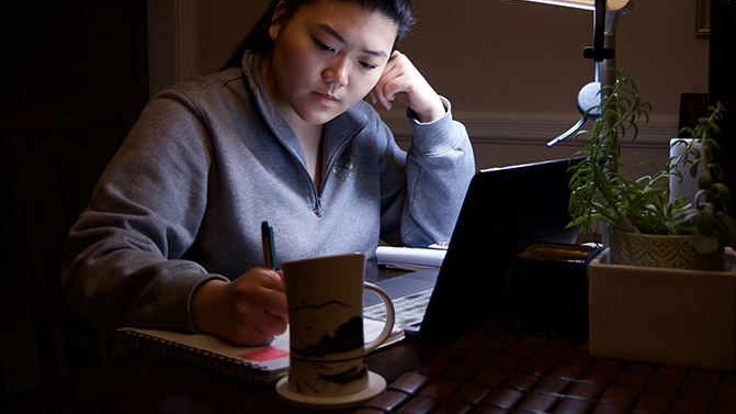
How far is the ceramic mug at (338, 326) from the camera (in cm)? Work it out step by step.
Edges: (335, 255), (335, 397)
True size ≈ 11.4 cm
Apparent size = 397 - 255 = 142 px
Focal length ≈ 770 px
Depth = focal length × true size / apparent size = 770 × 11.4 / 142 = 61.8 cm
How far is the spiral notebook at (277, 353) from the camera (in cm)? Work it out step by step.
Edges: (119, 344), (403, 331)
True size ≈ 27.2 cm
Apparent size = √((403 - 119)² + (344 - 331)²) = 284 px
Depth = focal length × true size / apparent size = 770 × 27.2 / 284 = 73.7 cm
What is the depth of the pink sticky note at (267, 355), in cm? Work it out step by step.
Edges: (244, 358), (287, 350)
True size ≈ 4.1 cm
Apparent size = √((287 - 244)² + (358 - 350)²) = 44 px
Depth = focal length × true size / apparent size = 770 × 4.1 / 44 = 71.7 cm
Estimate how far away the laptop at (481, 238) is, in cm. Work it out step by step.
Edges: (574, 162), (408, 335)
True size ≈ 26.5 cm
Apparent size = √((574 - 408)² + (335 - 162)²) = 240 px
Depth = focal length × true size / apparent size = 770 × 26.5 / 240 = 85.0 cm
